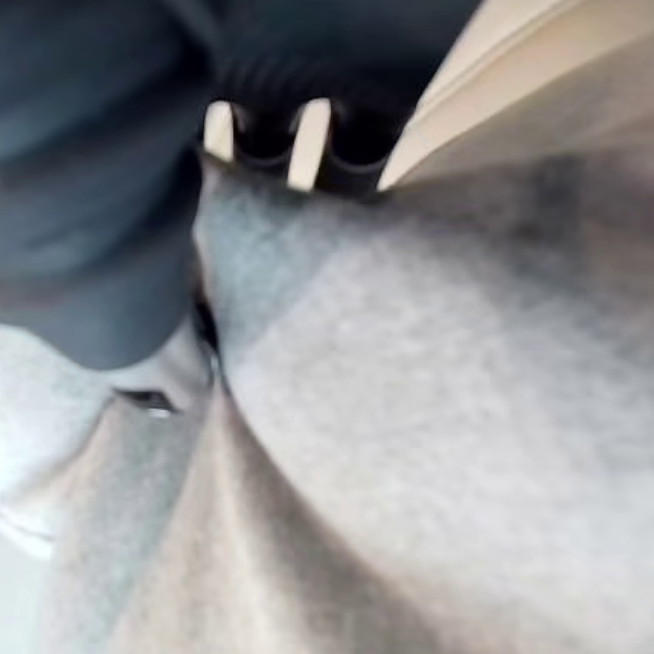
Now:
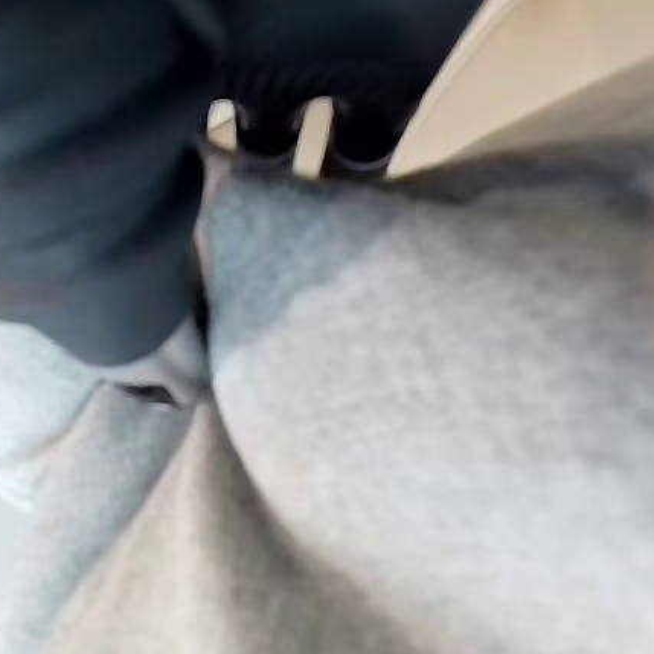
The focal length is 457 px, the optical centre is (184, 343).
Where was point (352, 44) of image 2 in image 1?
on the gripper
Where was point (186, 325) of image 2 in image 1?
on the gripper
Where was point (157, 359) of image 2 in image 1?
moved
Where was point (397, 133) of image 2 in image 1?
on the gripper
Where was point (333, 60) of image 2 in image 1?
on the gripper
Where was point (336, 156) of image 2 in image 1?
on the gripper
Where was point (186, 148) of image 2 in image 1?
on the gripper
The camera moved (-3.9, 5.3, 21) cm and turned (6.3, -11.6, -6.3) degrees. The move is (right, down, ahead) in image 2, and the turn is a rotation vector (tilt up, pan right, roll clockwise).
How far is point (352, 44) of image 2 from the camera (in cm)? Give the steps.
Same point in image 1: it moves with the camera, so can't triangulate
Depth ~ 7.1 cm
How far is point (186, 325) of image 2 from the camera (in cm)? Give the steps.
Same point in image 1: it moves with the camera, so can't triangulate
Depth ~ 9.2 cm
